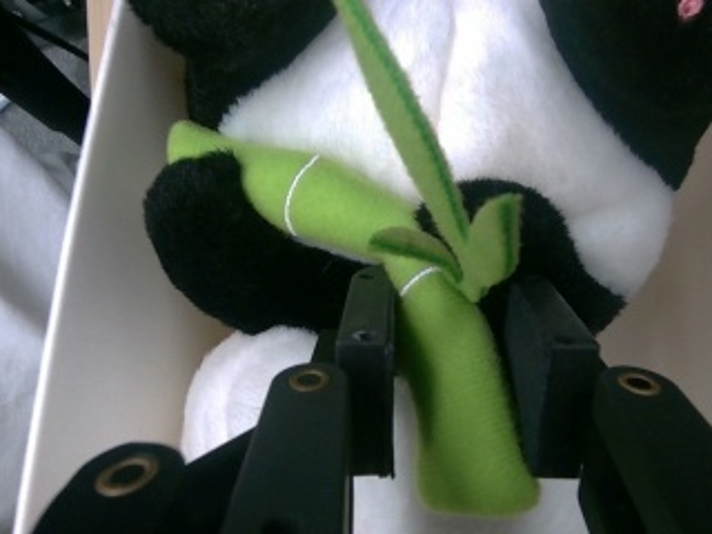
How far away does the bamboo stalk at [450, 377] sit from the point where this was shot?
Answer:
approx. 8.3 centimetres
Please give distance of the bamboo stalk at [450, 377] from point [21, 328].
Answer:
approx. 36.7 centimetres
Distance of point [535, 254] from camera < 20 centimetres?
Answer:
yes
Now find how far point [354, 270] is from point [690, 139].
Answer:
approx. 7.5 centimetres
